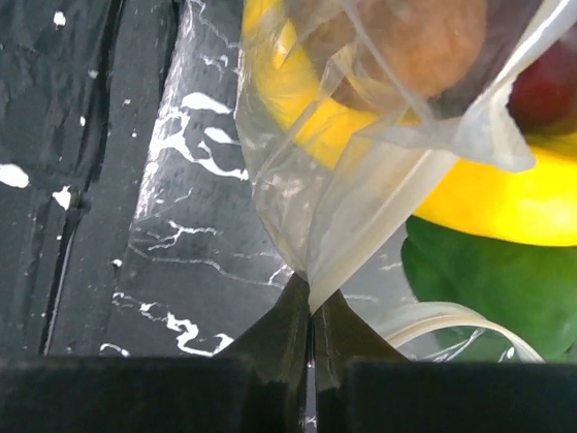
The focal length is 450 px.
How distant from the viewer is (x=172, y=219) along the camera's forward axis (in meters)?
0.273

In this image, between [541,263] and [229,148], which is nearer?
[541,263]

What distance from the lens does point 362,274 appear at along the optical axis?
290mm

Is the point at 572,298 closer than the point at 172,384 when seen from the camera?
No

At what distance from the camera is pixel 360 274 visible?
0.951 feet

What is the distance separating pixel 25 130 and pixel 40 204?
4.2 centimetres

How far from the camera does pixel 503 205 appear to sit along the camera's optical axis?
12.8 centimetres

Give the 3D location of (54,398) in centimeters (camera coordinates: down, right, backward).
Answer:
(1.3, -1.7, -3.3)

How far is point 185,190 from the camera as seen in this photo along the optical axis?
26.8 centimetres

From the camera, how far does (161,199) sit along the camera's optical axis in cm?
26.9

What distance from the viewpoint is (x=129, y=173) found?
10.49 inches

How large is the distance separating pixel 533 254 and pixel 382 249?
13.2 centimetres

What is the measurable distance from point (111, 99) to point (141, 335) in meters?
0.148

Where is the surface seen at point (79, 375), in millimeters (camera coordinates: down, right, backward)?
(12, -15, -34)

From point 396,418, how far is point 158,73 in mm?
253

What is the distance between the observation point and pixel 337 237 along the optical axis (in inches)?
4.69

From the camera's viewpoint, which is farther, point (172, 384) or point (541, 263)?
point (541, 263)

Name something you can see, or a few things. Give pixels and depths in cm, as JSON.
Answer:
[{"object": "yellow banana", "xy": [540, 190], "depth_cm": 12.4}]
